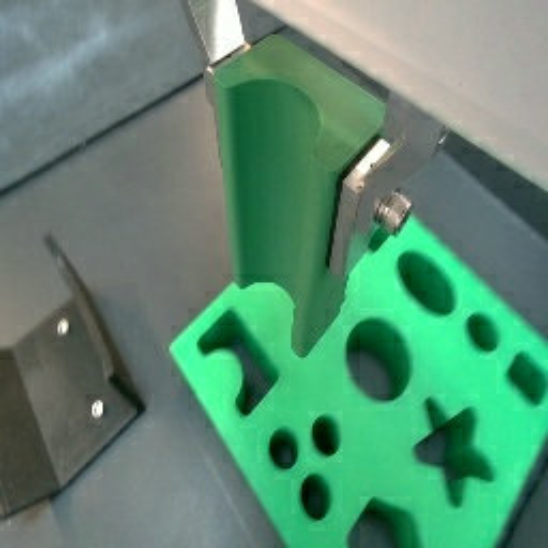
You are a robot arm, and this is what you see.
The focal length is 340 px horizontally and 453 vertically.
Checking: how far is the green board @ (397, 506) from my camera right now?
22.5 cm
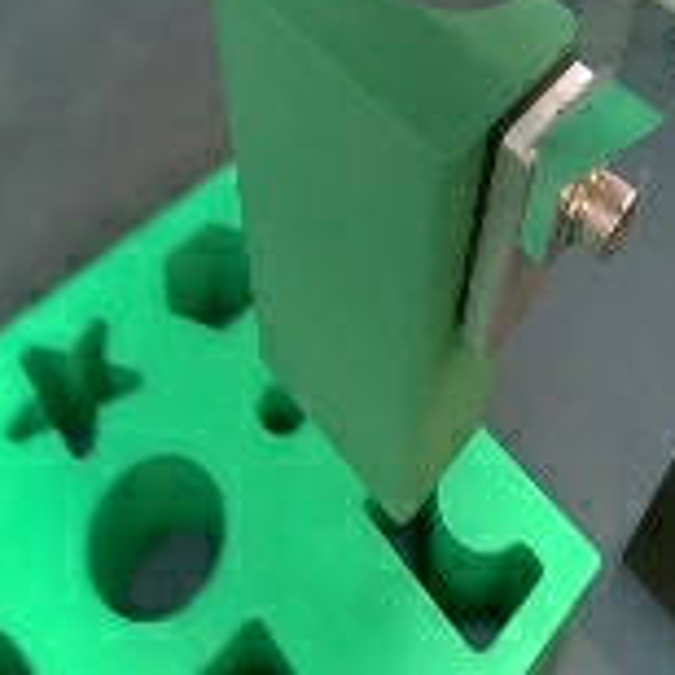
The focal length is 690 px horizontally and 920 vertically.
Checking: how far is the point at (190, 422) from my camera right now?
28.6 cm
